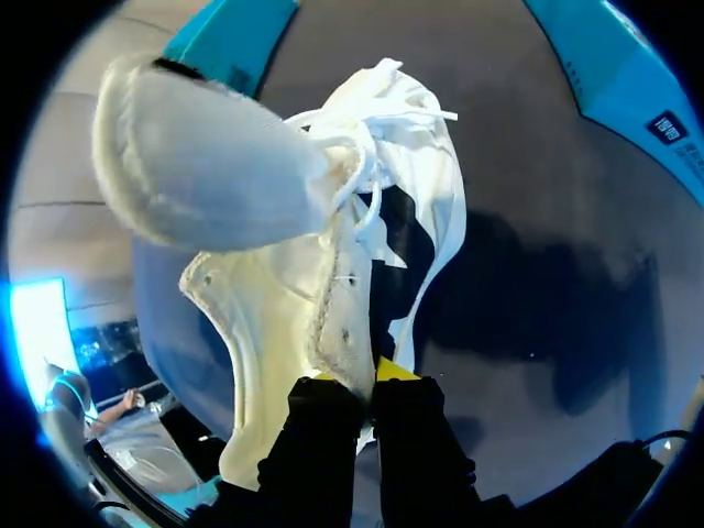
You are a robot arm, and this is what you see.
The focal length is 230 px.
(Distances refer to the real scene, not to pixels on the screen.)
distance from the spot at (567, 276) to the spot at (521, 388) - 114 mm
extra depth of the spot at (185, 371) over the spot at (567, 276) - 210 mm
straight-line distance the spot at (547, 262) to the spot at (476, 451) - 217 mm
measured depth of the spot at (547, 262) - 154 mm
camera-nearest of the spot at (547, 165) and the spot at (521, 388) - the spot at (547, 165)
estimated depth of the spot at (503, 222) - 165 mm
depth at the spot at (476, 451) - 182 mm
